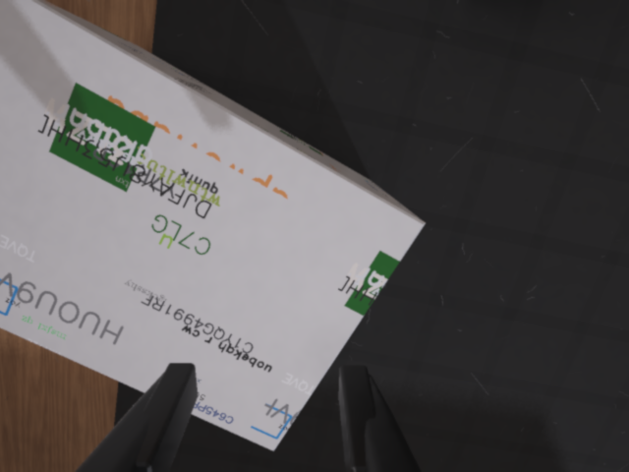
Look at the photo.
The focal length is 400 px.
Which sits in front relative to the camera, the spot at pixel (612, 427) or the box seen at (148, 222)? Answer: The box seen at (148, 222).
depth of the spot at pixel (542, 422) Answer: Approx. 27.0 centimetres.
Give the depth of the spot at pixel (245, 165) relative to the camera. Answer: Approx. 11.9 centimetres.
Could you tell me how far apart the spot at pixel (249, 309) and the box seen at (148, 222) really are? Answer: Approx. 4.2 centimetres.
So which is further, the spot at pixel (249, 309) or the spot at pixel (126, 75)? Answer: The spot at pixel (249, 309).
